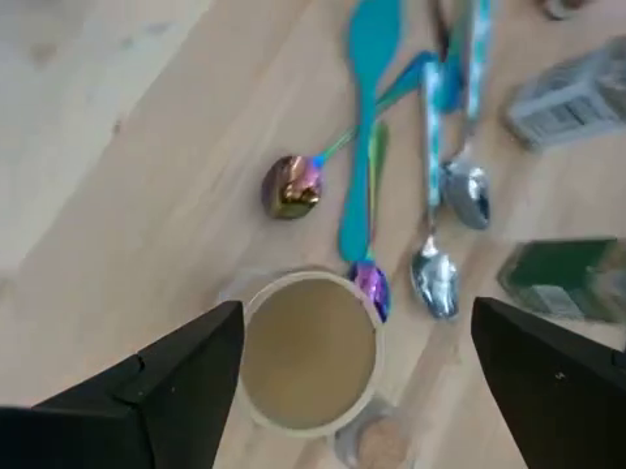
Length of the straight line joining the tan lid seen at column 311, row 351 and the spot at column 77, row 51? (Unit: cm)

around 20.4cm

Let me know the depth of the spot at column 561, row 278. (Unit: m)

around 0.263m

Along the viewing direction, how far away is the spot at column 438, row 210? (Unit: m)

around 0.297m

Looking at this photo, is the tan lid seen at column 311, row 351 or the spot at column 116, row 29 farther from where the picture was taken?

the spot at column 116, row 29

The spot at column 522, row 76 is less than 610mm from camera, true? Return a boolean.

true

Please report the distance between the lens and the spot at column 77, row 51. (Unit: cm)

around 22.6cm

